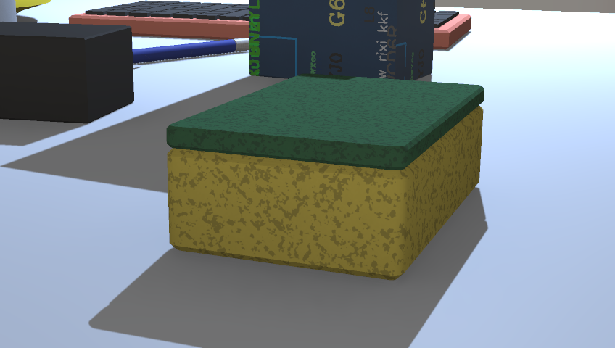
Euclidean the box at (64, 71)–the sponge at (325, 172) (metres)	0.218
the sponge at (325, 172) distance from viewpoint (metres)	0.244
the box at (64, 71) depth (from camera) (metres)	0.427
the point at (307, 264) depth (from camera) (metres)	0.252
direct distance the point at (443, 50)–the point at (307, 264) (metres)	0.461
